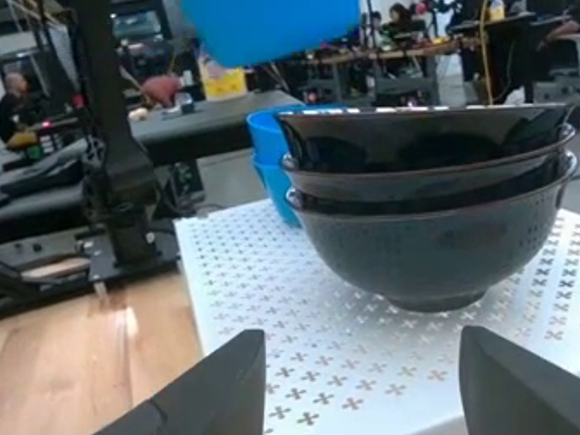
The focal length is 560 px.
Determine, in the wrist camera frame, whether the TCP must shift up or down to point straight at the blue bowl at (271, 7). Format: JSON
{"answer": "up"}

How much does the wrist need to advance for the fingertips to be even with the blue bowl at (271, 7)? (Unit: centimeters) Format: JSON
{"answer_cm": 23.8}

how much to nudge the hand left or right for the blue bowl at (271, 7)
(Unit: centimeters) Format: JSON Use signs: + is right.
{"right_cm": -3.4}

